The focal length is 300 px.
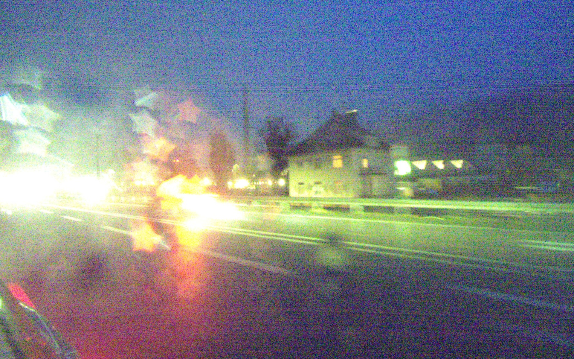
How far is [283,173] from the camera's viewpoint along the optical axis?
6893 centimetres

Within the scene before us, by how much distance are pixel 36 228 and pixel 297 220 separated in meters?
9.89

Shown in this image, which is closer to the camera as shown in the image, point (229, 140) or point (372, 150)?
point (372, 150)

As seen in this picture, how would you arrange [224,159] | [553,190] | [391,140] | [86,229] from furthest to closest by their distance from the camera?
[224,159], [553,190], [391,140], [86,229]

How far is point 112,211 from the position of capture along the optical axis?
62.1ft

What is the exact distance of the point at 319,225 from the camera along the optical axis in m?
10.6

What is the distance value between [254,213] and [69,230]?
8.34 meters

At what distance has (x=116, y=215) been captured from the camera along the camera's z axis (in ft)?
51.1

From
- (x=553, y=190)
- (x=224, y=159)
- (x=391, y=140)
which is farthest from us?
(x=224, y=159)

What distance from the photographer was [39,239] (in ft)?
28.1

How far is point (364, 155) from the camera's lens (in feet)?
141

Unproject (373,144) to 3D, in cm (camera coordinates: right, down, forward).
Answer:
(1389, -508, 4565)

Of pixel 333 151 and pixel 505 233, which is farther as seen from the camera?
pixel 333 151

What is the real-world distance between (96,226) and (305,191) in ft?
121

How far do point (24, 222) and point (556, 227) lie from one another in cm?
2007

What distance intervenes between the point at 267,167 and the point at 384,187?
115 feet

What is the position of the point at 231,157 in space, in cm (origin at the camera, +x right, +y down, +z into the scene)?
(-1215, -476, 7076)

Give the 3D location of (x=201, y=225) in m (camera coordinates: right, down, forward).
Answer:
(-2.95, 1.68, 10.91)

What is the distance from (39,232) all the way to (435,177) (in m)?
82.6

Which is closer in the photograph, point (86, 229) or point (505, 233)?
point (505, 233)

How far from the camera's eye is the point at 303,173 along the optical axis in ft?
153

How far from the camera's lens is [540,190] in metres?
41.1

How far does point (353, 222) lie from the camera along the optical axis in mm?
10964
